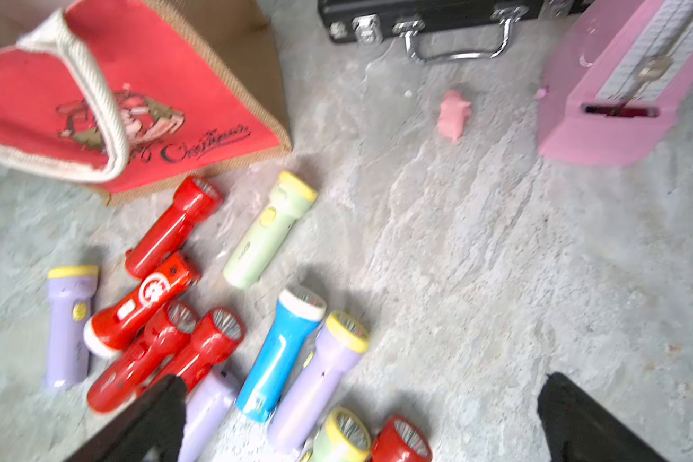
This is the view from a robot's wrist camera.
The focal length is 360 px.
**Question:** left or right: which way does the pink scrap go to reach the pink metronome?
**Answer:** right

**Question:** Is the lilac flashlight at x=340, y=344 more than 2cm in width?
**Answer:** yes

**Question:** Answer farther or closer: relative to the camera, which way must the pink metronome move to reach the pink scrap?
**Answer:** farther

